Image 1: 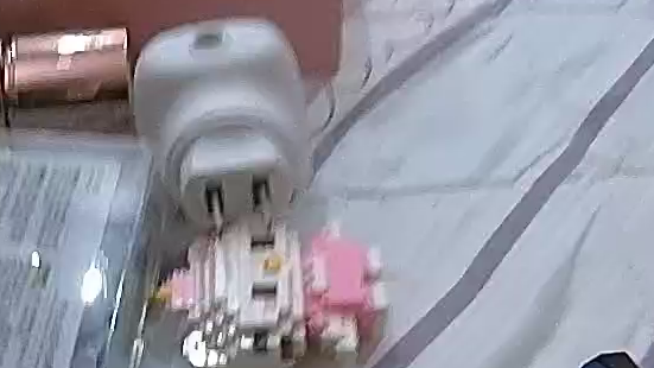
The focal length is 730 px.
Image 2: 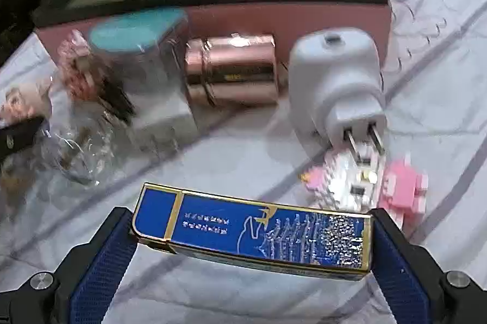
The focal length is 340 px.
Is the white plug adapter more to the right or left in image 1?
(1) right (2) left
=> (2)
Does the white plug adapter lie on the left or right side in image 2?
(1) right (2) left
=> (1)
